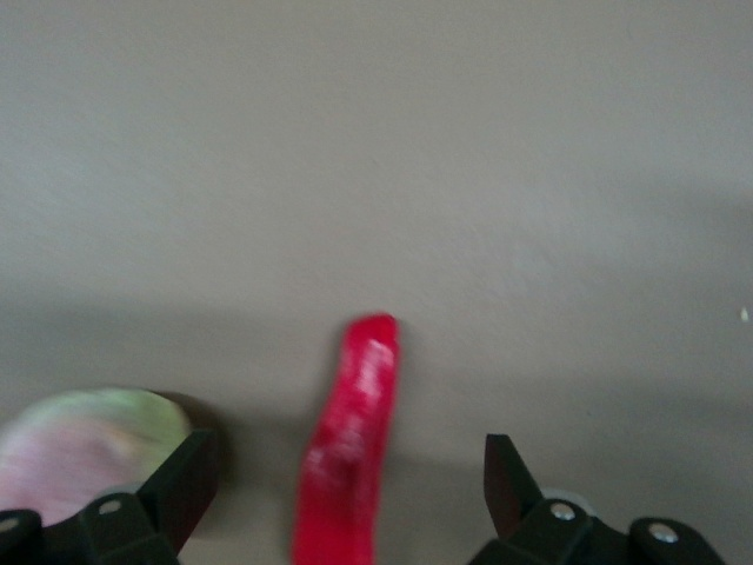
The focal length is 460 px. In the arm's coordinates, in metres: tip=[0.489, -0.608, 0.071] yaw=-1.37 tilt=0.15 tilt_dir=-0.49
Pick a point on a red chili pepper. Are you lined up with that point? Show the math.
Red chili pepper: at (350, 441)
Going straight down, the gripper lands at: (348, 426)
Gap right in the picture ≈ 0.001 m
Gap up in the picture ≈ -0.007 m
Picture right, in the arm's axes = (cos(yaw), sin(yaw)) = (cos(-1.37), sin(-1.37)) = (0.199, -0.980)
Picture up, in the arm's axes = (-sin(yaw), cos(yaw)) = (0.980, 0.199)
Move = gap right × picture right + gap up × picture up = 0.001 × (0.199, -0.980) + (-0.007) × (0.980, 0.199) = (-0.007, -0.002) m
Target = tip + move = (0.489, -0.608) + (-0.007, -0.002) = (0.482, -0.610) m
Length of the move = √((-0.007)² + (-0.002)²) = 0.007 m
Lined up (within 0.02 m)? 0.007 < 0.02, so yes
